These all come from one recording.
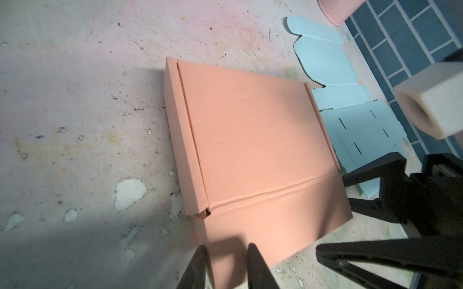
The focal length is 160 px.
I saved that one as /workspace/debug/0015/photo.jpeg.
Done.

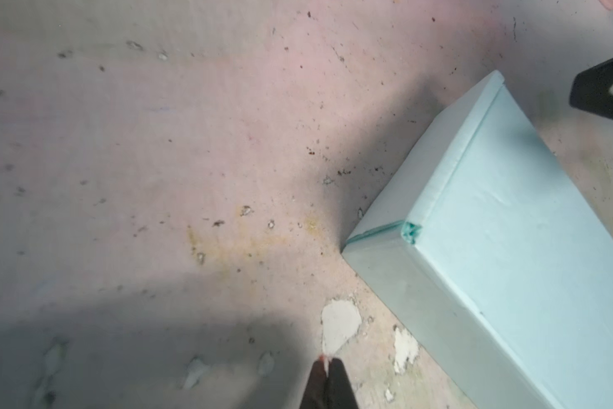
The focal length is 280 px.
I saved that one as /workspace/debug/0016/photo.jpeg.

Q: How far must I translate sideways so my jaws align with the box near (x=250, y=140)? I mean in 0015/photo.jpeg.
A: Right 19 millimetres
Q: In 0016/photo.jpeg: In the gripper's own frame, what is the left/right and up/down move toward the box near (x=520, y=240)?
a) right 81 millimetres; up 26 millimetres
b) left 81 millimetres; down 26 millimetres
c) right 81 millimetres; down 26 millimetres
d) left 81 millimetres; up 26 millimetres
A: a
